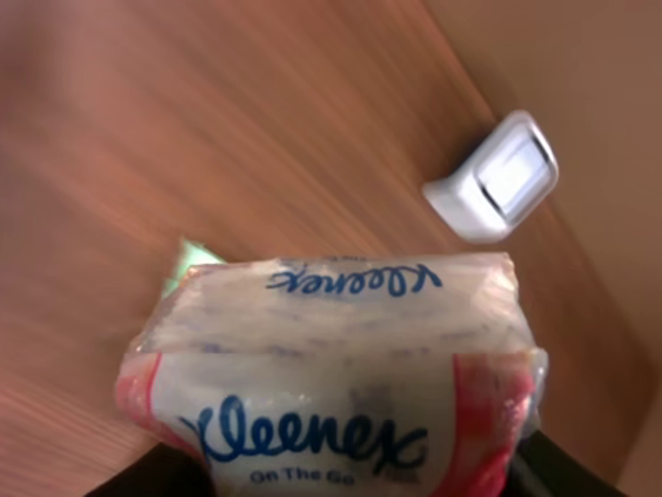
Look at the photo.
nearer the camera? pixel x=43, y=257 or pixel x=560, y=443 pixel x=43, y=257
Work out how far pixel x=435, y=159 is from the camera's viewpoint. In mm, please. 517
Report the depth value at pixel x=153, y=392. In mm, please. 69
